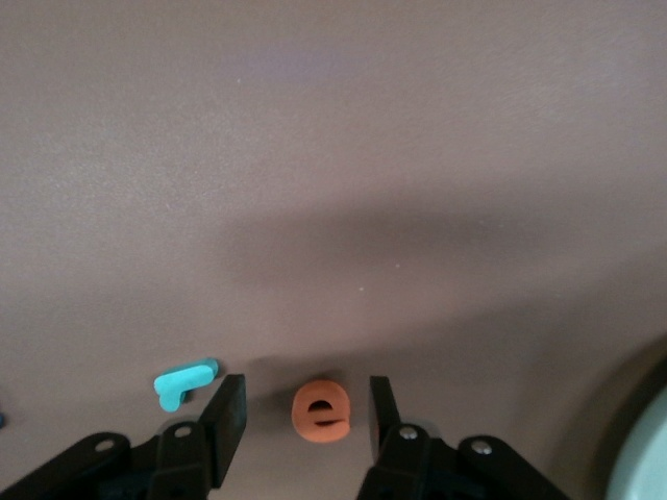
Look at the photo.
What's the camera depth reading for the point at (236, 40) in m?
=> 0.159 metres.
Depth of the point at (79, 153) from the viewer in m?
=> 0.161 metres.
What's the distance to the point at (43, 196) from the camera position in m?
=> 0.163 metres.
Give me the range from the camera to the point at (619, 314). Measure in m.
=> 0.181 metres.
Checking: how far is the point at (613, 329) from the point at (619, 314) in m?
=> 0.008 metres.
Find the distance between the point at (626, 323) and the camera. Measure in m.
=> 0.182 metres.
